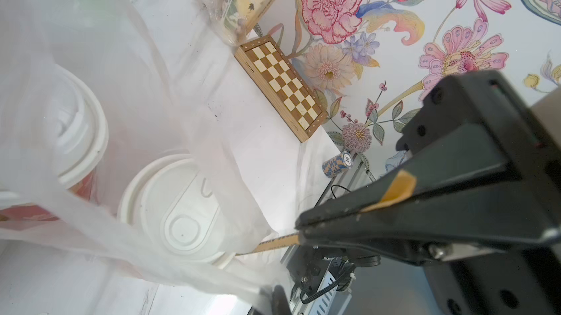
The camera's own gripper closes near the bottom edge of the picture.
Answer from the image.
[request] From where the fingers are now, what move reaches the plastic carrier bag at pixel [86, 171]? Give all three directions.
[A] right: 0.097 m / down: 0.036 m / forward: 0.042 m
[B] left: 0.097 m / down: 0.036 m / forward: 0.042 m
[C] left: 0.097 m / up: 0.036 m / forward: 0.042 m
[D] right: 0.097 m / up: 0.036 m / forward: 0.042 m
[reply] [C] left: 0.097 m / up: 0.036 m / forward: 0.042 m
